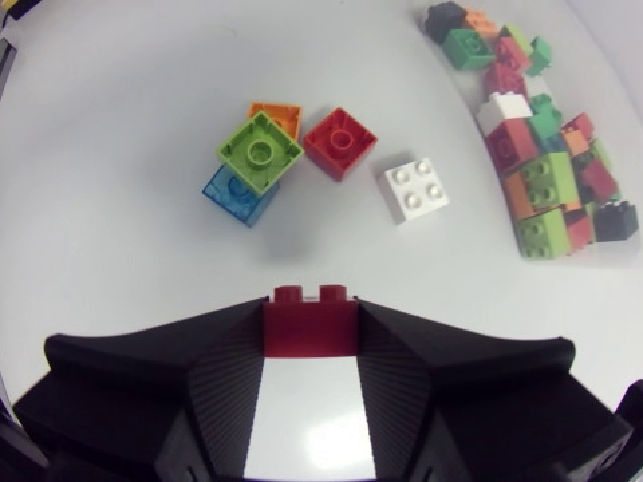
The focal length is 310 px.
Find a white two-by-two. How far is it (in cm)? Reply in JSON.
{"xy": [414, 190], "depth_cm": 17.1}
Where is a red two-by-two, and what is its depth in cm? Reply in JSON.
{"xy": [340, 141], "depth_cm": 18.1}
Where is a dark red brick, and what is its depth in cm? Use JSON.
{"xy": [310, 326], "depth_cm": 9.6}
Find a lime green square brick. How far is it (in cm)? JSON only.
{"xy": [260, 151], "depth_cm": 15.7}
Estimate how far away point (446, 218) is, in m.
0.19
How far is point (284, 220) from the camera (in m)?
0.18
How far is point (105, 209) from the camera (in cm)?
17.9
